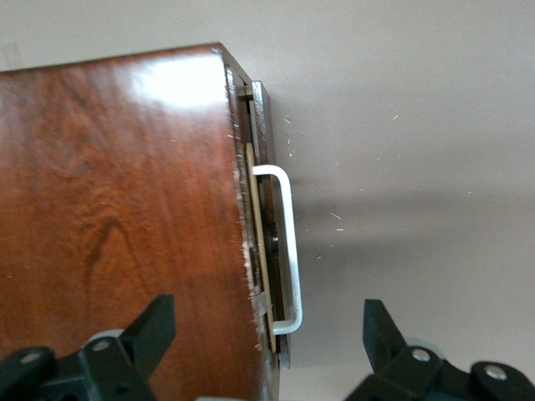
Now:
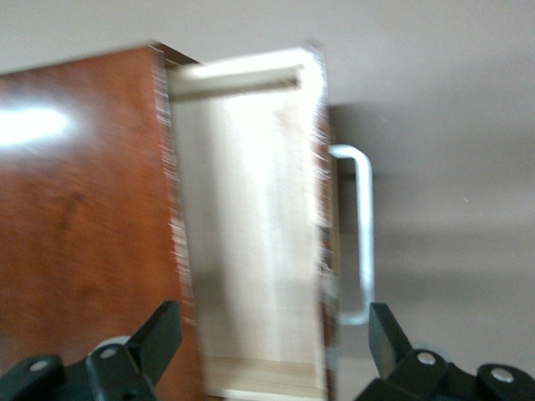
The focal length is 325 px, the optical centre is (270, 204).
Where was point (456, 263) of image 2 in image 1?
[461, 253]
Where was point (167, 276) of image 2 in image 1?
[232, 303]
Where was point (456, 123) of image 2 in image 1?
[464, 124]
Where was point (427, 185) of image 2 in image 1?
[437, 182]
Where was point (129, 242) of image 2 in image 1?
[185, 271]
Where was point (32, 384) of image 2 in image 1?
on the gripper
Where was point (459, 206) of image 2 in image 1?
[464, 201]
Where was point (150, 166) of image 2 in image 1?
[213, 186]
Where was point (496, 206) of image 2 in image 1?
[495, 200]
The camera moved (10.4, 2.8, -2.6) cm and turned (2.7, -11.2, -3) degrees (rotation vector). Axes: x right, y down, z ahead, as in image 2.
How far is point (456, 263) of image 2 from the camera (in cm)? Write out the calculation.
Match in image 1: (461, 253)
Lens distortion: small
Corrected for the turn = (461, 253) rotated by (-2.7, 11.2, 3) degrees = (558, 291)
Disparity in x = 558 - 456 = 102 px
Pixels from centre = 558 - 270 = 288 px
Depth = (focal length × move right - pixels from centre × move ahead) / disparity = (325 × 10.4 - 288 × (-2.6)) / 102 = (3380 - (-748.8)) / 102 = 4128.8 / 102 = 40.5 cm
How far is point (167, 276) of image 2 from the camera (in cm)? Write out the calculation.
Match in image 1: (232, 303)
Lens distortion: small
Corrected for the turn = (232, 303) rotated by (-2.7, 11.2, 3) degrees = (290, 319)
Disparity in x = 290 - 167 = 123 px
Pixels from centre = 290 - 270 = 20 px
Depth = (focal length × move right - pixels from centre × move ahead) / disparity = (325 × 10.4 - 20 × (-2.6)) / 123 = (3380 - (-52)) / 123 = 3432 / 123 = 27.9 cm
